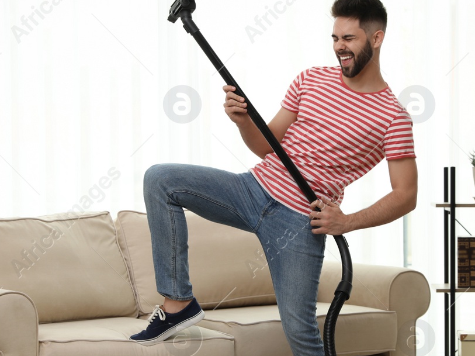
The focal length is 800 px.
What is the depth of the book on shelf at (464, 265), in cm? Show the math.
Endpoints: (463, 237), (463, 287)
Real size ≈ 21.6 cm
Apparent size = 287 - 237 = 50 px
Distance from the camera = focal length * real size / apparent size = 800 * 21.6 / 50 = 345.6 cm
